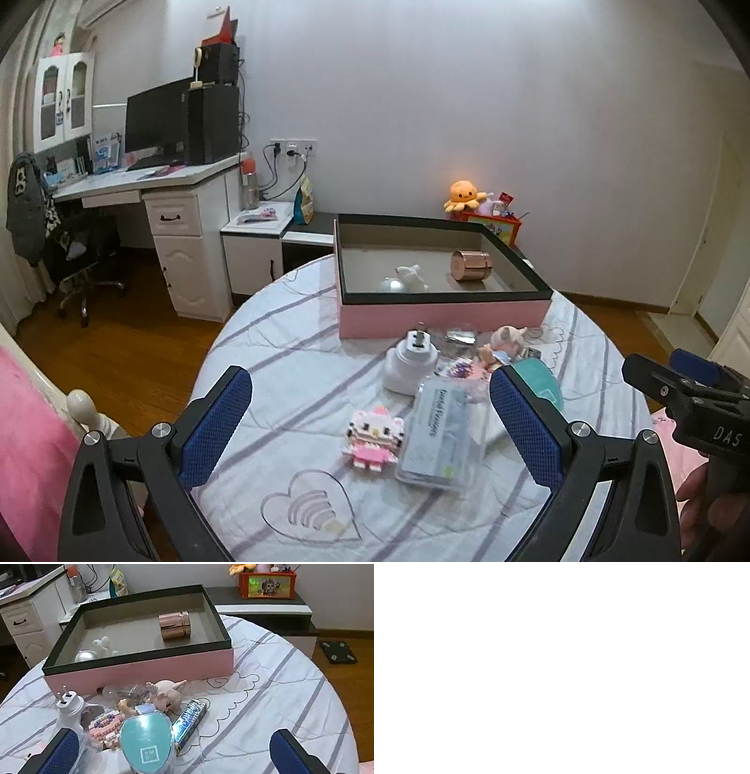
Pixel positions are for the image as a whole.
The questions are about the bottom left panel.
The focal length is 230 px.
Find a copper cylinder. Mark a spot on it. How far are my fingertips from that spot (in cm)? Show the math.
Where the fingertips would meet: at (175, 729), depth ≈ 12.9 cm
Copper cylinder: at (174, 624), depth ≈ 37.7 cm
Ahead = object depth − fingertip depth = 37.7 − 12.9 = 24.8 cm
Right of the fingertips ≈ 0.2 cm
Down from the fingertips ≈ -10.6 cm
Total distance = √(ahead² + right² + down²) = √(24.8² + 0.2² + (-10.6)²) = 27.0 cm
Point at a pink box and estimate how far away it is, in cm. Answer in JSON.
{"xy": [140, 668], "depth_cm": 30.4}
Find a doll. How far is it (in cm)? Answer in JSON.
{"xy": [168, 694], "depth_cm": 26.5}
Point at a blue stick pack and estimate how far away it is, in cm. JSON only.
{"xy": [190, 718], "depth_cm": 25.8}
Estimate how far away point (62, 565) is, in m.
1.28
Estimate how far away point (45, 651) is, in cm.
122.3
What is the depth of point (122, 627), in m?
0.47
